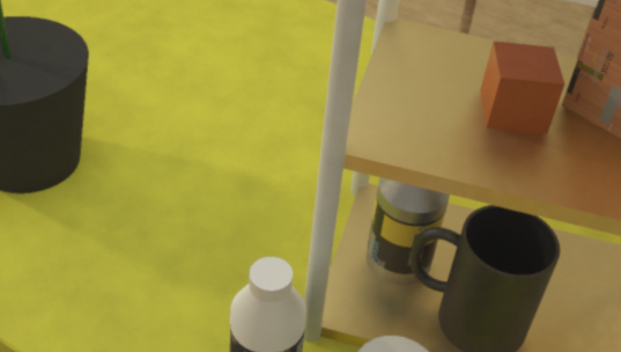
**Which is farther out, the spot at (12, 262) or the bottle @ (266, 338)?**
the spot at (12, 262)

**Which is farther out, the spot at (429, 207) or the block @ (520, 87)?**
the spot at (429, 207)

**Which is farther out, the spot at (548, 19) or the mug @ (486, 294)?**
the spot at (548, 19)

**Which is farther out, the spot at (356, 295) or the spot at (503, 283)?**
the spot at (356, 295)

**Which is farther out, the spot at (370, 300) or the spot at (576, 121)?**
the spot at (370, 300)

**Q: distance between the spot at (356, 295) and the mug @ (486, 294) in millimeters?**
approx. 132 millimeters

